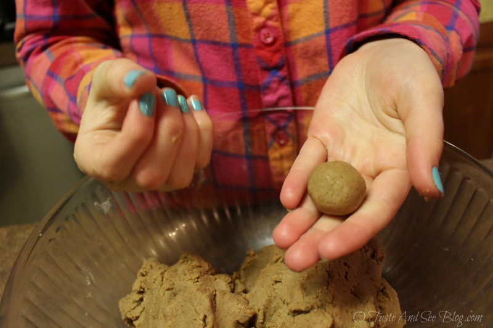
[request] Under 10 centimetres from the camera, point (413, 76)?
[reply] no
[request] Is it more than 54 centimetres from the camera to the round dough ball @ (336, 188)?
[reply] no
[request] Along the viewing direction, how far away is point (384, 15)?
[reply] Point (384, 15) sits about 41.4 centimetres away.
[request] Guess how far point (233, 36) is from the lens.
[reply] About 38.6 centimetres from the camera.
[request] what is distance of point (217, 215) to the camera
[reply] It's about 39.7 centimetres away.
